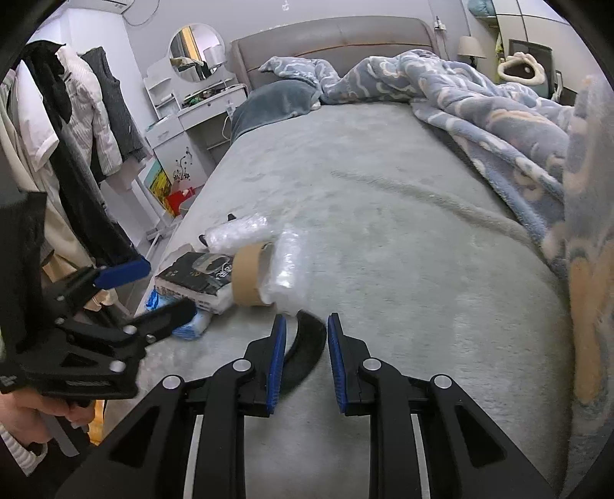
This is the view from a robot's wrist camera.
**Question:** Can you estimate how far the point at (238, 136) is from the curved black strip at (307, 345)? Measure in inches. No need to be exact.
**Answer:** approx 37 inches

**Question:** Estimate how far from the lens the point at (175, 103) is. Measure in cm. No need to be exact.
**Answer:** Looks like 131 centimetres.

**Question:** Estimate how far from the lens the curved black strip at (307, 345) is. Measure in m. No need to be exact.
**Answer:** The depth is 0.14 metres.

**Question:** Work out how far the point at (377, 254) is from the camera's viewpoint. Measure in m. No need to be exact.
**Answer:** The point at (377, 254) sits about 0.19 metres away.

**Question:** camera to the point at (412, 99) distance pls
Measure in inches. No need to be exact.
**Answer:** Close to 23 inches.

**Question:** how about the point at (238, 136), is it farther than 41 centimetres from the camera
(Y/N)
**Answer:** Y

